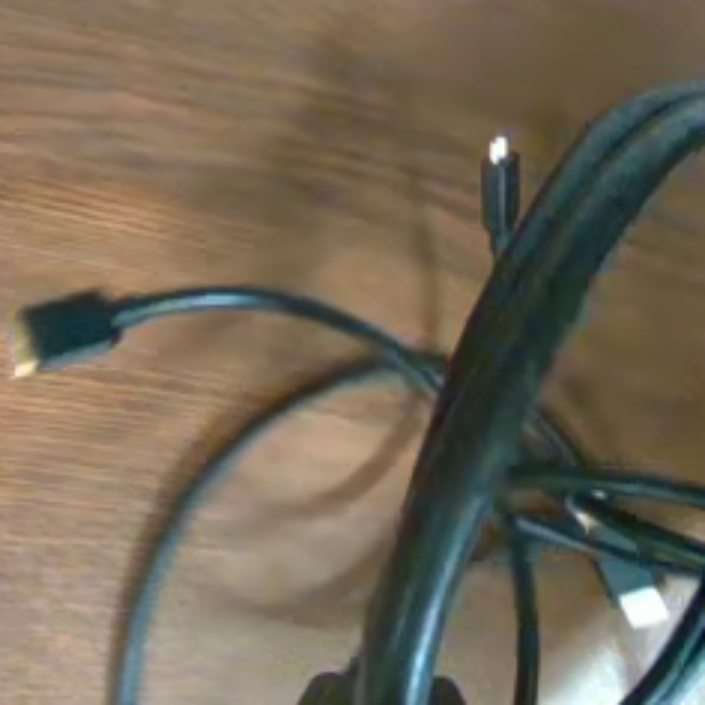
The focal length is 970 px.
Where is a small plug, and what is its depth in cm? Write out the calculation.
Position in the image: (70, 333)
Edges: (12, 346), (115, 318)
Apparent size = √((115 − 12)² + (346 − 318)²) = 107 px
Real size ≈ 2.9 cm
Depth = focal length × real size / apparent size = 970 × 2.9 / 107 = 26.3 cm
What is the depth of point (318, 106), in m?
0.304
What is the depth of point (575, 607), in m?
0.346
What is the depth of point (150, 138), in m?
0.284
